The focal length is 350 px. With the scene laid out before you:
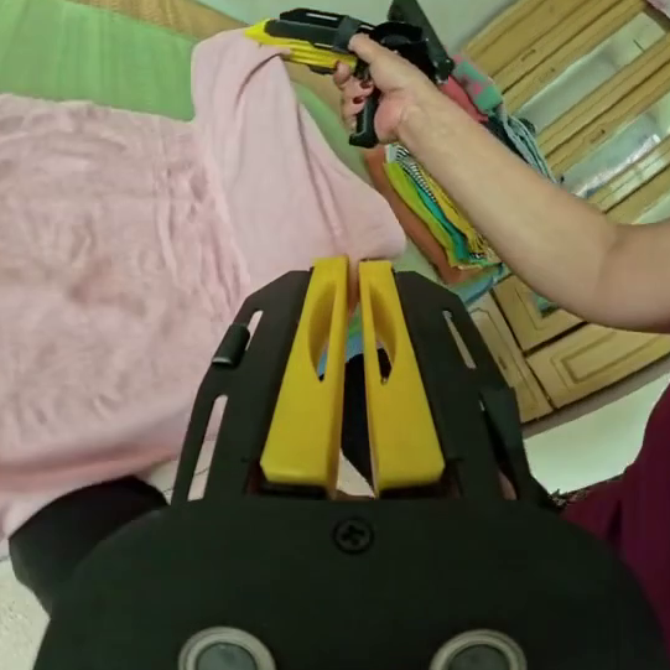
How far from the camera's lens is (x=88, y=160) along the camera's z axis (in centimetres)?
42.1

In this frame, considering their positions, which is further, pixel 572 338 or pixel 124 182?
pixel 572 338

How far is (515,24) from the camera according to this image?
1.458 metres

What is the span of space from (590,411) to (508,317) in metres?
0.832

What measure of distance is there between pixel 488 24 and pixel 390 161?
1.764 metres

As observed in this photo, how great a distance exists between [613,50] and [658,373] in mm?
2016

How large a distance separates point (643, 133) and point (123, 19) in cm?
254.0

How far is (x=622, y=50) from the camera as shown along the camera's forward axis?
115.7 centimetres

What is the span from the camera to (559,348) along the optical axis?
1.954 meters

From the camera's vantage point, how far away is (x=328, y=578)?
4.9 centimetres

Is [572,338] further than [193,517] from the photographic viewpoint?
Yes

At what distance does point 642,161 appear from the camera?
136.5 centimetres

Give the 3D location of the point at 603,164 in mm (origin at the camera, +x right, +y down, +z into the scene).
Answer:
(1610, -949, 1519)

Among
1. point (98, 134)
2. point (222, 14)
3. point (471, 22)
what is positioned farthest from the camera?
point (471, 22)

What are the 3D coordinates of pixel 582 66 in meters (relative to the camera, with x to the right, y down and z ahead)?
(1.528, -1.571, 1.357)

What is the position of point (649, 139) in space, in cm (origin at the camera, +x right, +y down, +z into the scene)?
(185.1, -105.0, 128.9)

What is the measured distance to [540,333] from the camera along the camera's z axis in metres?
2.003

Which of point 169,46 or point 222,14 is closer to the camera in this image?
point 169,46

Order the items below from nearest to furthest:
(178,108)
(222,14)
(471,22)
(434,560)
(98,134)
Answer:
(434,560) < (98,134) < (178,108) < (222,14) < (471,22)

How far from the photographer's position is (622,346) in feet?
5.679

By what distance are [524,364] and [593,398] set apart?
53.4 centimetres

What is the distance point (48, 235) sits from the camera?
0.344 m

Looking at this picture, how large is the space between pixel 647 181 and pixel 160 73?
94.44 inches
